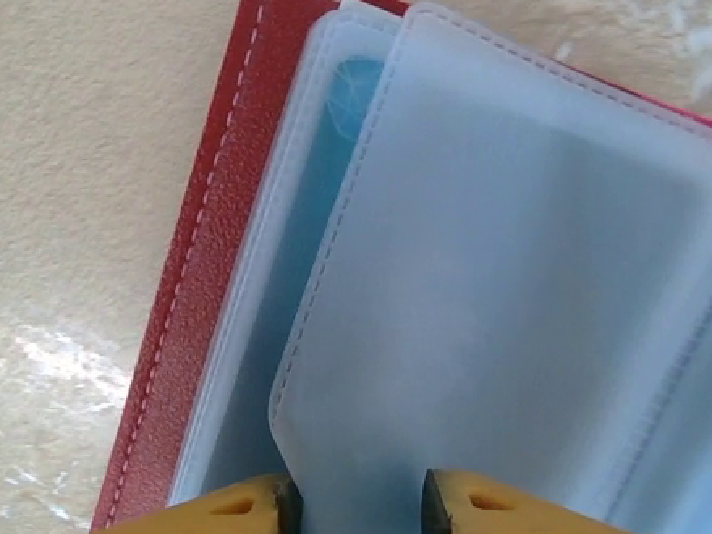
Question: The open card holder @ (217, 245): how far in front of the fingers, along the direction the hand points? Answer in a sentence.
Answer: The approach depth from the fingertips to the open card holder @ (217, 245) is about 0.023 m.

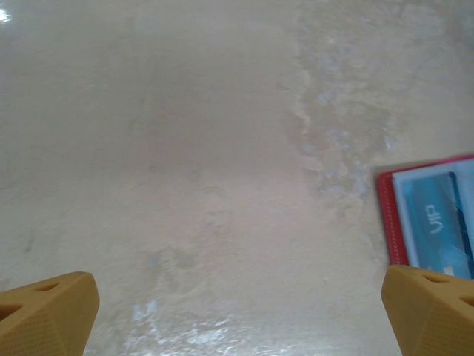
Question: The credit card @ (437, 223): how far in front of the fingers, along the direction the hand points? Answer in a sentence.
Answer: The approach depth from the fingertips to the credit card @ (437, 223) is about 0.114 m.

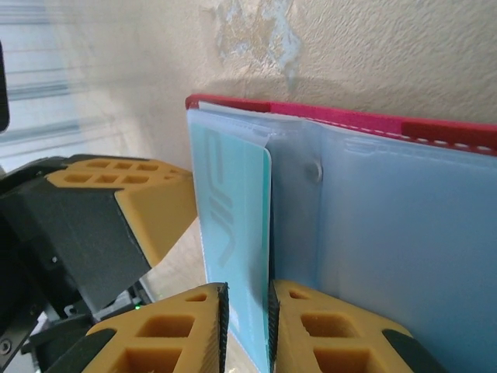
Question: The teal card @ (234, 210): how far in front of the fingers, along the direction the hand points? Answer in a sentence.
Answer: The approach depth from the fingertips to the teal card @ (234, 210) is about 0.016 m.

